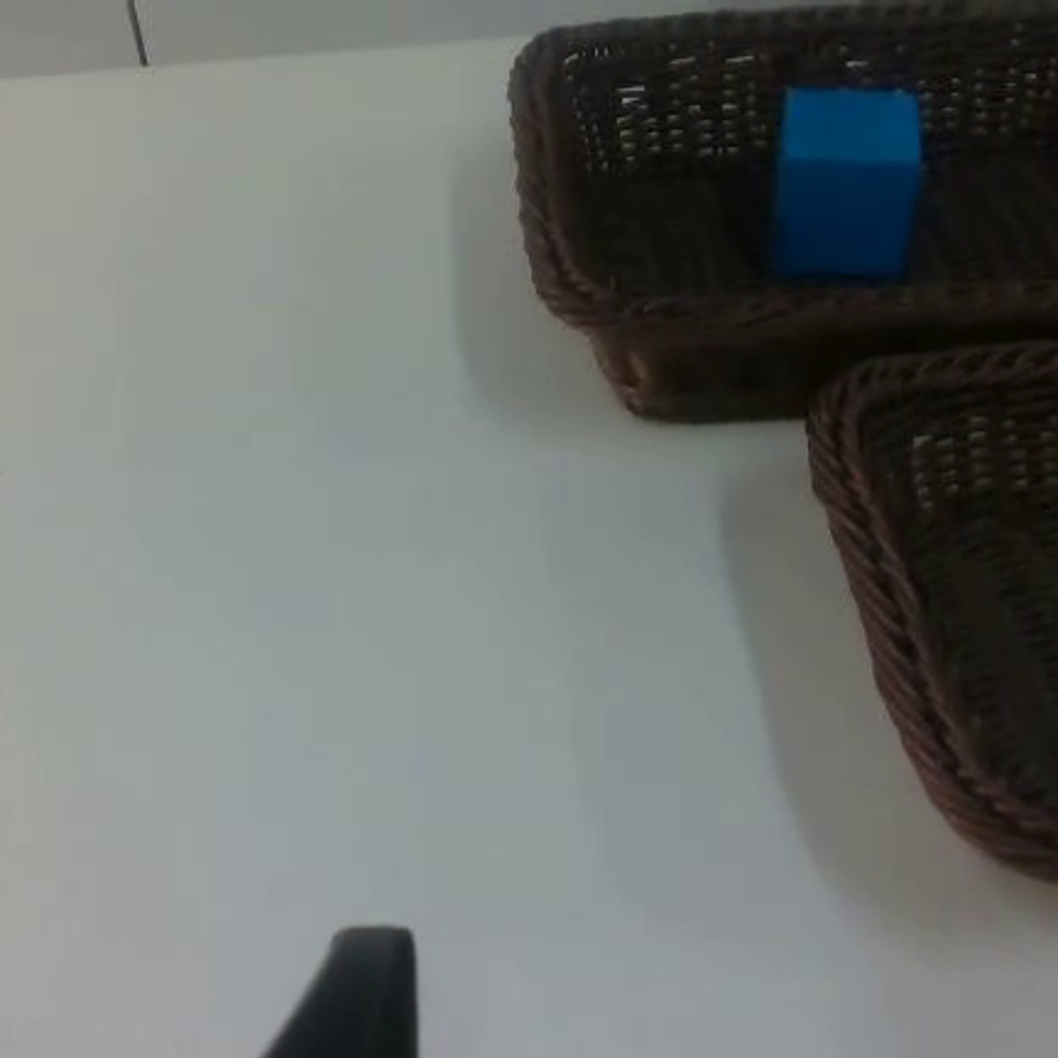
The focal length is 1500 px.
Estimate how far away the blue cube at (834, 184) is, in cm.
53.1
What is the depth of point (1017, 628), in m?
0.480
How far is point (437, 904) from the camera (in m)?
0.438
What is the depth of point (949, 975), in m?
0.419
